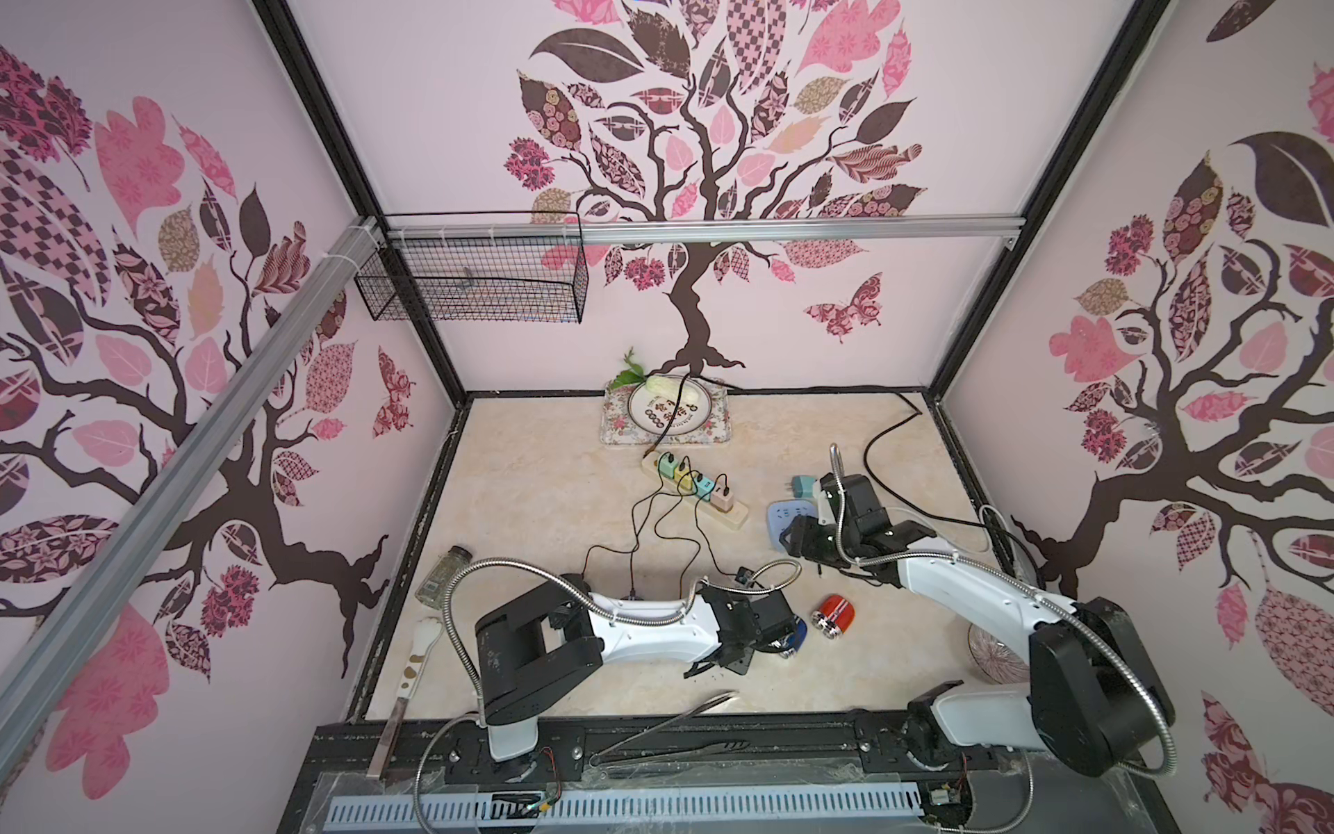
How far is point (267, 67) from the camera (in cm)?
69.8
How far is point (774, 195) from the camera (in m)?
0.92
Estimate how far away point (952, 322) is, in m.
1.16
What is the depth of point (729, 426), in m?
1.16
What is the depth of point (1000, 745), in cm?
55.7
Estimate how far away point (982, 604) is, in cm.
51.7
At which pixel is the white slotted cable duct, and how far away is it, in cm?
(836, 797), 71.9 cm
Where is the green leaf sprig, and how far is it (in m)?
(634, 374), 1.207 m
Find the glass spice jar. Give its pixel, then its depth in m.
(444, 577), 0.891 m
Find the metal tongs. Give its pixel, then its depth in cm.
(731, 696), 80.5 cm
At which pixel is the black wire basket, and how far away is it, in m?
(545, 281), 0.809 m
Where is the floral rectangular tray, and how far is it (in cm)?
(617, 426), 115.9 cm
